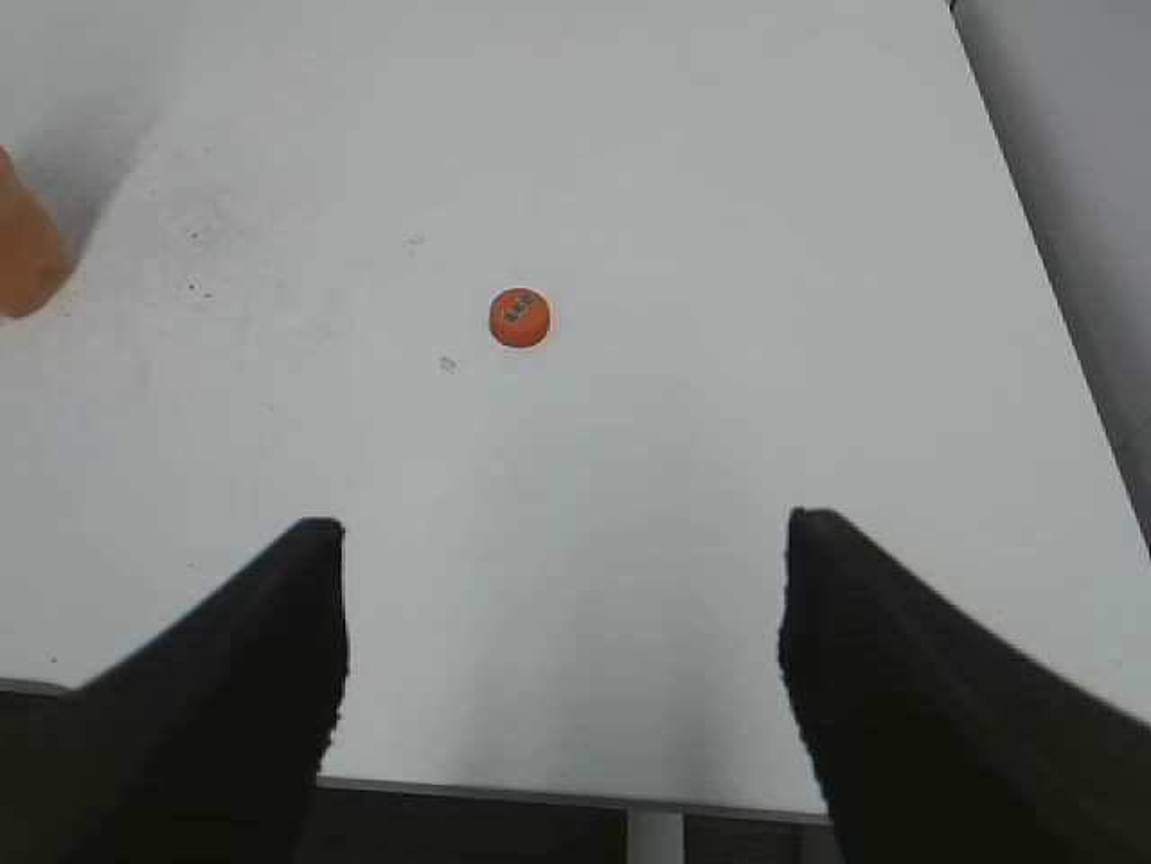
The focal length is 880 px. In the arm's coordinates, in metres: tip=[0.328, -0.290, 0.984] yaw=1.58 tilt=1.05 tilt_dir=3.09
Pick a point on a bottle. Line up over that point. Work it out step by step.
Bottle: at (33, 260)
Where the gripper would land: (485, 853)
Gap right in the image ≈ -0.213 m
Gap up in the image ≈ 0.237 m
Image right, in the arm's axes = (cos(yaw), sin(yaw)) = (cos(1.58), sin(1.58)) = (-0.009, 1.000)
Image up, in the arm's axes = (-sin(yaw), cos(yaw)) = (-1.000, -0.009)
Move = gap right * image right + gap up * image up = -0.213 * (-0.009, 1.000) + 0.237 * (-1.000, -0.009) = (-0.235, -0.215) m
New position = tip + move = (0.328, -0.290) + (-0.235, -0.215) = (0.093, -0.505) m
Distance to move = sqrt((-0.235)^2 + (-0.215)^2) = 0.319 m
Lined up already (within 0.02 m)? 0.319 >= 0.02, so no
